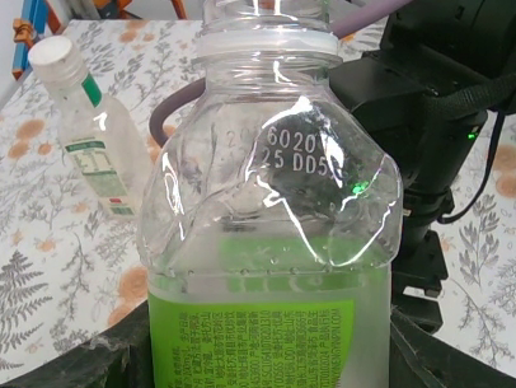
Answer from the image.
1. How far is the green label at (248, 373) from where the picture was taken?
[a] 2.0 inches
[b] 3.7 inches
b
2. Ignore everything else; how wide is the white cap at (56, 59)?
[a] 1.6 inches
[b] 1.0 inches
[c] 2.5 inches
a
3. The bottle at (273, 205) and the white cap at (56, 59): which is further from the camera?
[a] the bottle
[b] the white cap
b
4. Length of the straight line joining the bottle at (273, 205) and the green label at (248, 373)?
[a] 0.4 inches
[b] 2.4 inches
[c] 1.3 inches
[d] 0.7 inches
c
